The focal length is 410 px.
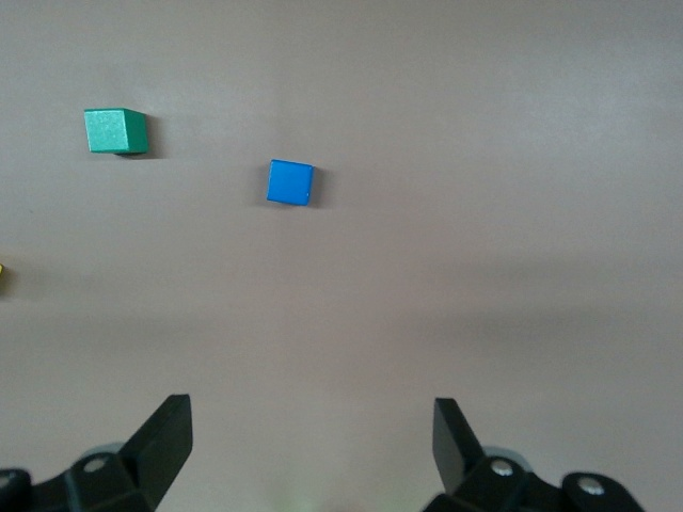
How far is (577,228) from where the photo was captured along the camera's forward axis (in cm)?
55.5

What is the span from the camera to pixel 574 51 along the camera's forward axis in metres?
0.51

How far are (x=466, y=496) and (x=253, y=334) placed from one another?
1.708ft

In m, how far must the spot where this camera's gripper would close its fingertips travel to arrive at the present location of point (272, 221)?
0.42

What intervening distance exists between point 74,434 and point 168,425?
644 mm

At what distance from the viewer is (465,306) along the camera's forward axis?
0.58 metres

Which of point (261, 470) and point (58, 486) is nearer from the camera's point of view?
point (58, 486)

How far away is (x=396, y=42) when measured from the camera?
0.51m

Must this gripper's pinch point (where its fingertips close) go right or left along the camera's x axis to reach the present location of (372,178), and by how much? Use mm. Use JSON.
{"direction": "right", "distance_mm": 49}

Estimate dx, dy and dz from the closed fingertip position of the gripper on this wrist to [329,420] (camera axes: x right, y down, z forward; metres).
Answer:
(-0.012, 0.183, 0.450)

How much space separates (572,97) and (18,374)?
2.828 ft

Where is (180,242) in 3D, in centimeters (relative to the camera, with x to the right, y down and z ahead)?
(-22.3, -2.0, 56.3)

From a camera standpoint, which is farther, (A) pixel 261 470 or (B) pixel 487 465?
(A) pixel 261 470

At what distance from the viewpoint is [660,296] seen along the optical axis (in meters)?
0.57

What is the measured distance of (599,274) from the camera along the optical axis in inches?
22.30

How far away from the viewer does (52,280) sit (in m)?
0.57

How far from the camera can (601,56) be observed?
51.3 cm

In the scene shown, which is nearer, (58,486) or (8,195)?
(58,486)

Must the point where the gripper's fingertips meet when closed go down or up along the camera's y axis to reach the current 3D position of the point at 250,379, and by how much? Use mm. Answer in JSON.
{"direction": "down", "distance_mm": 118}

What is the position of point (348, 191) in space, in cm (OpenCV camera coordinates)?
(0.6, -8.8, 54.8)

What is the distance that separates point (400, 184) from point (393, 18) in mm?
203

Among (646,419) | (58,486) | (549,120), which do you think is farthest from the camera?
(646,419)

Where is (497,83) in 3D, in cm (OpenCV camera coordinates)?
(19.5, -22.1, 52.0)

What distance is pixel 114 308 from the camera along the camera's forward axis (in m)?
0.58

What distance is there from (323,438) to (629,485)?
18.69 inches

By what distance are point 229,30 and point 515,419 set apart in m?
0.67

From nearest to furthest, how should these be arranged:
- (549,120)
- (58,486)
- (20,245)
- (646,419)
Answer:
(58,486)
(549,120)
(20,245)
(646,419)
